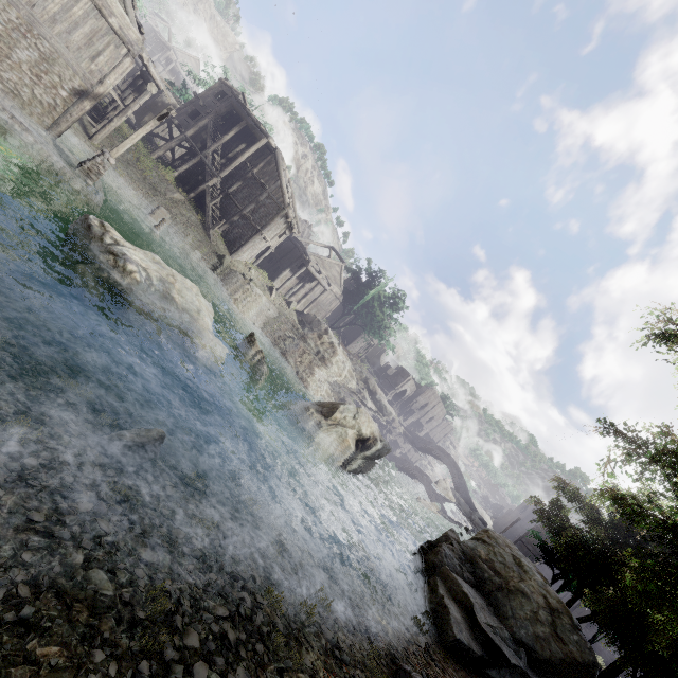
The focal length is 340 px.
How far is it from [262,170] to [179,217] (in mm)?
9783

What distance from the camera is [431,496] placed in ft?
137

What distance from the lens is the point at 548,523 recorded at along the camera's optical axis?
24672 mm

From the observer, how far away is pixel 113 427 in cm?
673

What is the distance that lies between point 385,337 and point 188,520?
44838 millimetres

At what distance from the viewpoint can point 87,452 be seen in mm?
5660

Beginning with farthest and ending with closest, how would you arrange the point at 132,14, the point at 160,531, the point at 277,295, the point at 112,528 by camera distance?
the point at 277,295, the point at 132,14, the point at 160,531, the point at 112,528

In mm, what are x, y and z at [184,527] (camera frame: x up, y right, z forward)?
(-3272, -2682, 5898)

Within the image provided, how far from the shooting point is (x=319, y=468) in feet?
55.6

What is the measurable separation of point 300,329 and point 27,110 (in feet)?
83.1

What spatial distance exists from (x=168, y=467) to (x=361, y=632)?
5.50m

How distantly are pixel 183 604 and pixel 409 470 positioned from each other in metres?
41.8

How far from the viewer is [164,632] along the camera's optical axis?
394 centimetres

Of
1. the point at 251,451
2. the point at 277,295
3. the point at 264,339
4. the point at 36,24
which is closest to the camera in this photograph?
the point at 251,451

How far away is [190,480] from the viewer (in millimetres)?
7344

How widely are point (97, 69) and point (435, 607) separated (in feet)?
83.1

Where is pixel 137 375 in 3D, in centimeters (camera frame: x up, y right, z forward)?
(-101, -559, 938)

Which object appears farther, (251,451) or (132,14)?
(132,14)

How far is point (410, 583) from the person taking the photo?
12.5 m

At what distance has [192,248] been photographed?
24.3 meters

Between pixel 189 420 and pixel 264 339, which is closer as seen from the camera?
pixel 189 420

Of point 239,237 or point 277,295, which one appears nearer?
point 239,237

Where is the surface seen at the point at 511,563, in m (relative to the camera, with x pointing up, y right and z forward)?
(-10.35, 7.95, 15.66)
